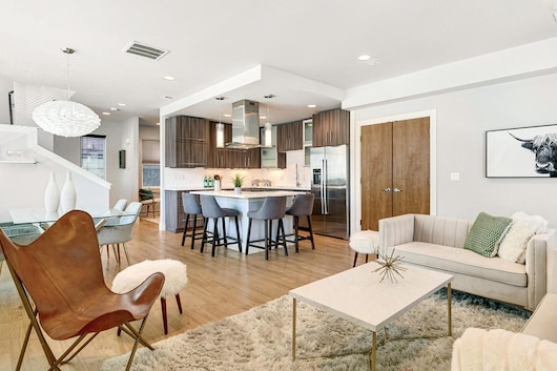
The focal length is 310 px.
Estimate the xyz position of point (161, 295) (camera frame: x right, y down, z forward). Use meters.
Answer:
(-0.89, 0.84, 2.47)

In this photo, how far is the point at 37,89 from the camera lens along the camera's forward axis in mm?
5604

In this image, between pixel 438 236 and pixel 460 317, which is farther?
pixel 438 236

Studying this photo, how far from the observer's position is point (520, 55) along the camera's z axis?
347 cm

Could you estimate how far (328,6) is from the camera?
8.90 ft

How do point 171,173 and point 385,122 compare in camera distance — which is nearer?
point 385,122

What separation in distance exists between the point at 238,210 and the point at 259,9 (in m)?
3.12

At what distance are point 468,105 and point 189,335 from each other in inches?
173

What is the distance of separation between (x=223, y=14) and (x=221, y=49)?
0.86 meters

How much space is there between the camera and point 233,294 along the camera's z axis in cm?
322

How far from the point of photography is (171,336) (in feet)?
7.93

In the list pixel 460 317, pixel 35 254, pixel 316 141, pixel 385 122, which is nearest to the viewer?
pixel 35 254

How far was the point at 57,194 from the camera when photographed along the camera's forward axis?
12.0ft

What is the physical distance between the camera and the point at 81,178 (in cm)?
588

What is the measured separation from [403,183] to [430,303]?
99.0 inches

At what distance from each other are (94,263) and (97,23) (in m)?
2.37

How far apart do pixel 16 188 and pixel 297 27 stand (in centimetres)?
520

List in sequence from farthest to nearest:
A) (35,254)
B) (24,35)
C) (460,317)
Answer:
(24,35) > (460,317) > (35,254)

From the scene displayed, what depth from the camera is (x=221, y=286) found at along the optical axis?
11.4ft

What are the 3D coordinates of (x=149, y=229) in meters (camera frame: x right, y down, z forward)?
(-2.89, 0.99, 7.24)

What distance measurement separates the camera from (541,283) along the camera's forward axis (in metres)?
2.34

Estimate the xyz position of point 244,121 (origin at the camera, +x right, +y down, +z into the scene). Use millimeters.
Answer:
(-592, -1144, 5511)

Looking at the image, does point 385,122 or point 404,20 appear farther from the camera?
point 385,122
